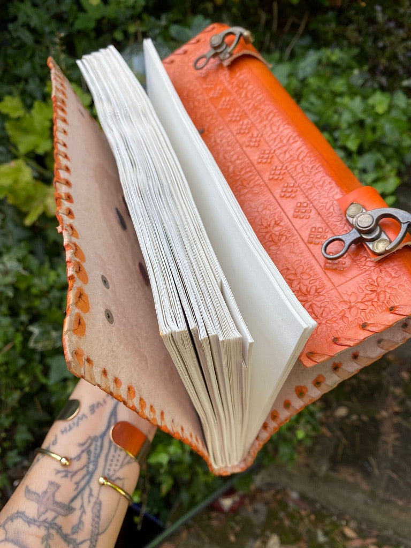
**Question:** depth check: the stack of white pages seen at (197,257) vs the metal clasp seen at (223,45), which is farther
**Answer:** The more distant is the metal clasp.

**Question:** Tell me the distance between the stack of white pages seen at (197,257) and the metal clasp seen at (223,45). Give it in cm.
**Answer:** About 14.8 cm, straight-line.

